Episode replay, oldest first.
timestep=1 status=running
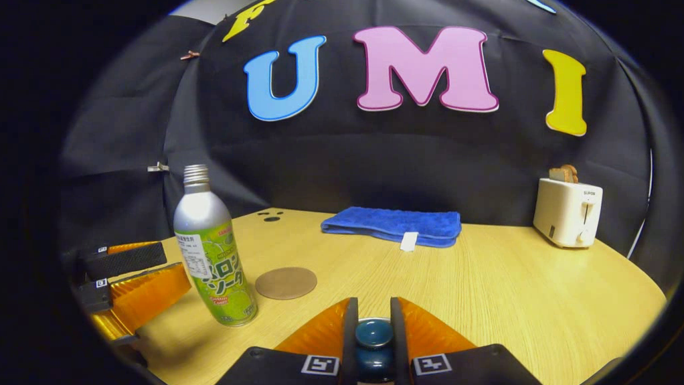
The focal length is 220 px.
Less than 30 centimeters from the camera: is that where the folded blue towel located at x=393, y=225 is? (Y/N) N
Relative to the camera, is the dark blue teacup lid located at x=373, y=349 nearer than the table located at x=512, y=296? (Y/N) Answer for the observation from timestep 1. Y
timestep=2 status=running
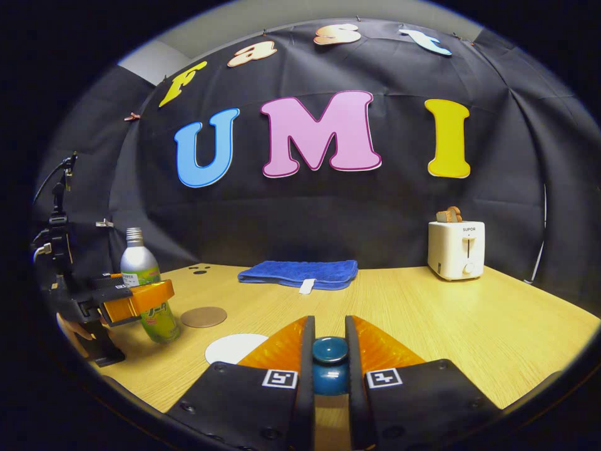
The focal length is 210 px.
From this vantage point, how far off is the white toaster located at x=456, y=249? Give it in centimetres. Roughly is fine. 40
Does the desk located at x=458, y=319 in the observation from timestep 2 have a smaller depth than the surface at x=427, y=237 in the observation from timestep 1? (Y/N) Y
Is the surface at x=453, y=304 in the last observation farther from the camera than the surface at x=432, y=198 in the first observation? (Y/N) N
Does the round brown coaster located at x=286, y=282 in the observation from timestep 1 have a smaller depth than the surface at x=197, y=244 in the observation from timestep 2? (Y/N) Y
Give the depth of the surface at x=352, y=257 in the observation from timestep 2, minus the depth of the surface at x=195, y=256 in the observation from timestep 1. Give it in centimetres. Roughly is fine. 53
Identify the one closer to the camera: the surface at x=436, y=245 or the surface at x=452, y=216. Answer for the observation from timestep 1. surface at x=436, y=245
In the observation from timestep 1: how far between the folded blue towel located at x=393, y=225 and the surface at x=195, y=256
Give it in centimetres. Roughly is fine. 50
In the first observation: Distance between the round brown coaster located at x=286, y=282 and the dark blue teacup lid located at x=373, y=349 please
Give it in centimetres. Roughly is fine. 26
